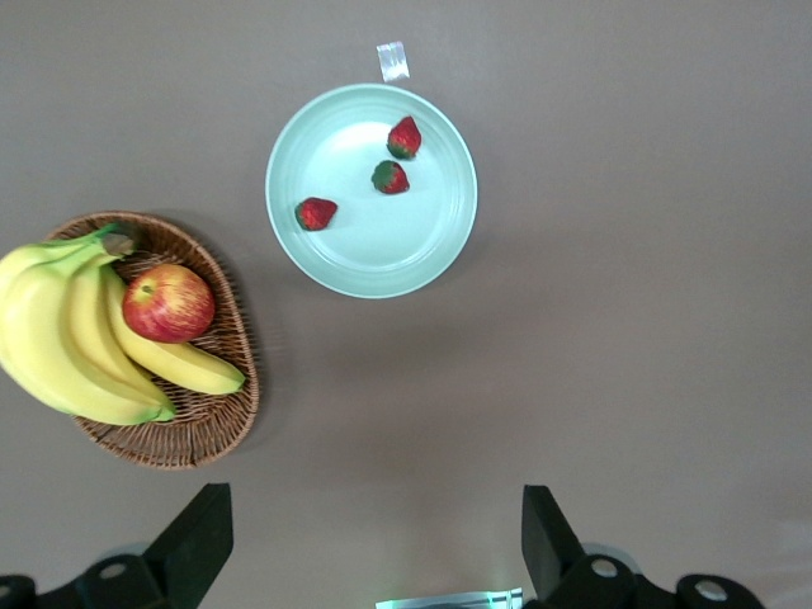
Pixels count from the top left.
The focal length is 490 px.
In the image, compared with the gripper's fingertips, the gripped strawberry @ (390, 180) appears higher.
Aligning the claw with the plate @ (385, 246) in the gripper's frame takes 1.5 centimetres left and 9.6 centimetres up.
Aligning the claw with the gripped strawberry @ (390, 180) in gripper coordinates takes 0.9 centimetres left and 15.6 centimetres up.
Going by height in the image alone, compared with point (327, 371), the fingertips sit lower.
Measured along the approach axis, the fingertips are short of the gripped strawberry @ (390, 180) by 31.0 centimetres.
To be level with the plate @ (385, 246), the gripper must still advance 34.2 centimetres.
